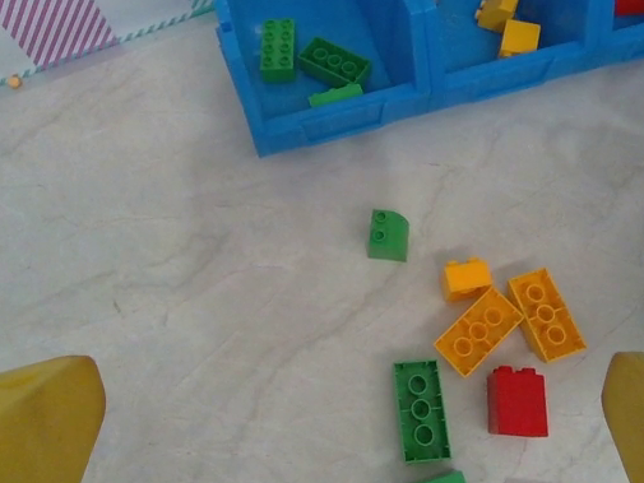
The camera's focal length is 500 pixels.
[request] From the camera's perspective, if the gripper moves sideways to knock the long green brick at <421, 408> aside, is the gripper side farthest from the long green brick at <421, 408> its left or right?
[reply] left
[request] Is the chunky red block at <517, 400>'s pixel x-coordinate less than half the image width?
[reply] no
